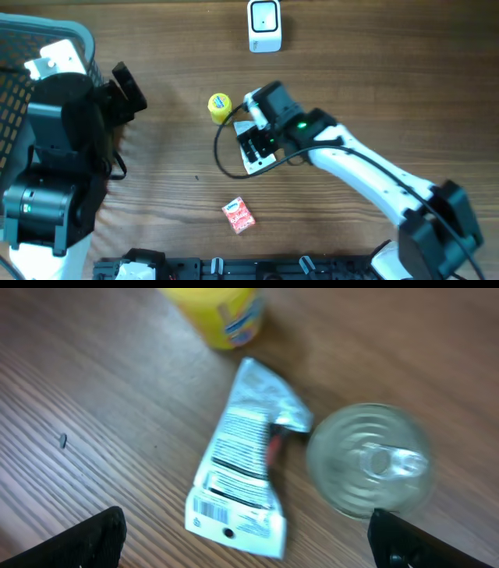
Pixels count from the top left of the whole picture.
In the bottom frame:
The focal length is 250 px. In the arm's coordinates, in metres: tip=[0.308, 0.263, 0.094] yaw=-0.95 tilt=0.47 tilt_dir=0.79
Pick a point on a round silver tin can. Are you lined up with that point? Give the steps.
Round silver tin can: at (367, 460)
Spot straight below the gripper: (257, 483)
Error right in the image ≈ 0.071 m
Error up in the image ≈ 0.015 m
Image right, in the arm's axes = (cos(yaw), sin(yaw)) = (cos(-0.95), sin(-0.95)) = (0.582, -0.813)
Image up, in the arm's axes = (-sin(yaw), cos(yaw)) = (0.813, 0.582)
Move = error right × image right + error up × image up = 0.071 × (0.582, -0.813) + 0.015 × (0.813, 0.582) = (0.054, -0.049) m
Goal = tip + move = (0.308, 0.263) + (0.054, -0.049) = (0.362, 0.214) m
Distance to move = √(0.054² + (-0.049)²) = 0.073 m
Lined up (within 0.02 m)? 0.073 ≥ 0.02, so no
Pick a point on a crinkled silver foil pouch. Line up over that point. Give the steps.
Crinkled silver foil pouch: at (243, 475)
Spot straight below the gripper: (257, 483)
Error right in the image ≈ -0.010 m
Error up in the image ≈ 0.005 m
Image right, in the arm's axes = (cos(yaw), sin(yaw)) = (cos(-0.95), sin(-0.95)) = (0.582, -0.813)
Image up, in the arm's axes = (-sin(yaw), cos(yaw)) = (0.813, 0.582)
Move = error right × image right + error up × image up = -0.010 × (0.582, -0.813) + 0.005 × (0.813, 0.582) = (-0.002, 0.011) m
Goal = tip + move = (0.308, 0.263) + (-0.002, 0.011) = (0.306, 0.274) m
Distance to move = √((-0.002)² + 0.011²) = 0.011 m
Lined up before moving (within 0.02 m)? 0.011 < 0.02, so yes
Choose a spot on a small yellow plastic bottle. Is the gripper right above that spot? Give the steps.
Small yellow plastic bottle: at (222, 316)
Spot straight below the gripper: (257, 483)
Error right in the image ≈ -0.019 m
Error up in the image ≈ 0.101 m
Image right, in the arm's axes = (cos(yaw), sin(yaw)) = (cos(-0.95), sin(-0.95)) = (0.582, -0.813)
Image up, in the arm's axes = (-sin(yaw), cos(yaw)) = (0.813, 0.582)
Move = error right × image right + error up × image up = -0.019 × (0.582, -0.813) + 0.101 × (0.813, 0.582) = (0.071, 0.074) m
Goal = tip + move = (0.308, 0.263) + (0.071, 0.074) = (0.379, 0.337) m
Distance to move = √(0.071² + 0.074²) = 0.103 m
Lined up (within 0.02 m)? 0.103 ≥ 0.02, so no
